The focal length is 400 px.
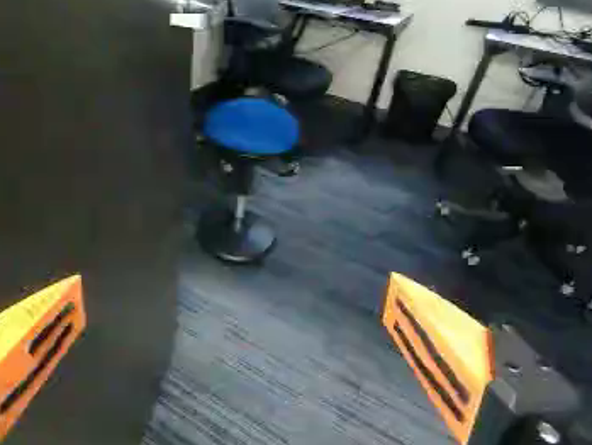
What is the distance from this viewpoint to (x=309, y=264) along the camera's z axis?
168.6cm

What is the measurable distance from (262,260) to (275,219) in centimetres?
28.6

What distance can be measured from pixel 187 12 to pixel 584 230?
240.9cm

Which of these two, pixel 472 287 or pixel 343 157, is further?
pixel 343 157

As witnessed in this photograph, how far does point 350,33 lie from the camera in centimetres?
288.2

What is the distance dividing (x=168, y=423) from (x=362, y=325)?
72.0 cm

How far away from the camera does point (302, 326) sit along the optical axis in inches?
56.03

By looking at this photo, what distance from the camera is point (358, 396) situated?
1.273 metres

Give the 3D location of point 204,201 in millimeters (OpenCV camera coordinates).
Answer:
(-437, -99, 1869)

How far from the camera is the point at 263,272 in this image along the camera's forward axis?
5.212 feet

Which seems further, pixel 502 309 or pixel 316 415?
pixel 502 309

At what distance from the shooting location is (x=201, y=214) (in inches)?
69.58

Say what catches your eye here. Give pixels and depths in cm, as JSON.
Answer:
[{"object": "dark bin", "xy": [416, 104], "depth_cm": 272.7}, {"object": "blue stool", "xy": [251, 129], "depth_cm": 129.3}]

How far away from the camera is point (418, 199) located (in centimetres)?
226.4

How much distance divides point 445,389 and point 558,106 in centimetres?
214.2

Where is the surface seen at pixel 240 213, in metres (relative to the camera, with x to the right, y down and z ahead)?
(-0.222, -0.036, 1.560)

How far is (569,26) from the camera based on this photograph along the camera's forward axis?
2.433m

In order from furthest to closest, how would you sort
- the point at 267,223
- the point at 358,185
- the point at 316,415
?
the point at 358,185
the point at 267,223
the point at 316,415
